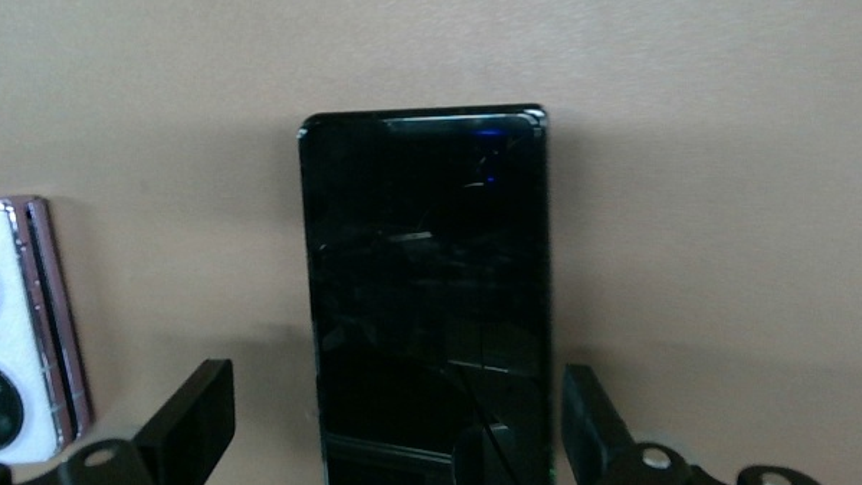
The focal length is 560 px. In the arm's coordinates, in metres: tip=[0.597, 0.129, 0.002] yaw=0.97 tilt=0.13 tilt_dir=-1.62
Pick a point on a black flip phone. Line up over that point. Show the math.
Black flip phone: pixel (425, 202)
Spot straight below the gripper: (399, 375)
Offset right in the picture: about 0.009 m
Offset up in the picture: about 0.052 m
Picture right, in the arm's axes = (cos(yaw), sin(yaw)) = (cos(0.97), sin(0.97)) = (0.565, 0.825)
Picture up, in the arm's axes = (-sin(yaw), cos(yaw)) = (-0.825, 0.565)
Move = offset right * picture right + offset up * picture up = 0.009 * (0.565, 0.825) + 0.052 * (-0.825, 0.565) = (-0.038, 0.037) m
Goal = tip + move = (0.597, 0.129) + (-0.038, 0.037) = (0.559, 0.166) m
Length of the move = sqrt((-0.038)^2 + 0.037^2) = 0.053 m
Lined up before the move (within 0.02 m)? 0.053 >= 0.02, so no
